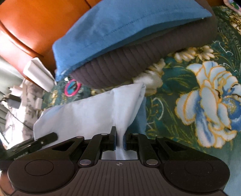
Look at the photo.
Measured from the camera, point (180, 61) sits behind the floral bedspread seen at (188, 105) by 34 millimeters.
Point (176, 71) lies at roughly 236 millimeters from the camera.
Judging by eye, point (45, 89) is 412 millimeters from the camera.
Point (129, 6) and point (39, 38) differ in depth, and the closer of them is point (129, 6).
Point (196, 118) sits 188 millimeters from the camera.
The 3D distance between the floral bedspread seen at (188, 105) and point (45, 89) comes to 511 millimeters.
Looking through the camera, point (164, 74) is about 246 millimeters away.
